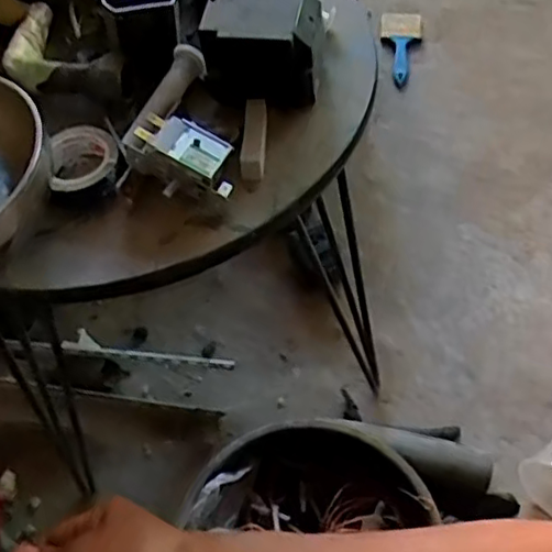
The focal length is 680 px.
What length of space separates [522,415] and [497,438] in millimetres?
39

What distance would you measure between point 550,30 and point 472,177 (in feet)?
1.120

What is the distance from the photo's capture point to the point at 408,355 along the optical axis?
0.841 m

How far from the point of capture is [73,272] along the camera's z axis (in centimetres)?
38.6

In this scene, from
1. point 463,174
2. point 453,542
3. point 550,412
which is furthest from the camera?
point 463,174

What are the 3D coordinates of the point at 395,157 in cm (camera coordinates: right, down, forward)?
(17.5, -17.4, 100.1)

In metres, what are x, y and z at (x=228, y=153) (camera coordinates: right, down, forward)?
(-0.028, -0.073, 0.406)

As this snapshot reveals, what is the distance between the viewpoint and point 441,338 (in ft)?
2.787

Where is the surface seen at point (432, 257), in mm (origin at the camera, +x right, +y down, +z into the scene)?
(209, -24, 910)

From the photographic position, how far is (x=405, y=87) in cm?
107.9

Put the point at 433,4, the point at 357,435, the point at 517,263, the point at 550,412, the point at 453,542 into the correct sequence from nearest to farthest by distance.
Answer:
the point at 453,542 < the point at 357,435 < the point at 550,412 < the point at 517,263 < the point at 433,4

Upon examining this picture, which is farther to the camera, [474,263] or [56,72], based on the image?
[474,263]

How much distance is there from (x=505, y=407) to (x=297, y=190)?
496mm

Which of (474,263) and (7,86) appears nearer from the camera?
(7,86)

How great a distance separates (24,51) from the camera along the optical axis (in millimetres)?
469

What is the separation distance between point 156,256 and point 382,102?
731mm

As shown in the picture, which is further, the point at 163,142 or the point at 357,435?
the point at 357,435

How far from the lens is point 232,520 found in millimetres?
648

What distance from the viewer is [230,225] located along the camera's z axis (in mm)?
402

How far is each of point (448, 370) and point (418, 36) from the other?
0.606 metres

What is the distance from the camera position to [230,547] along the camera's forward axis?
36.8 centimetres

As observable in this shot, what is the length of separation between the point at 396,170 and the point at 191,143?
635 mm

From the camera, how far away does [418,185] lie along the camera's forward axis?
0.986 meters
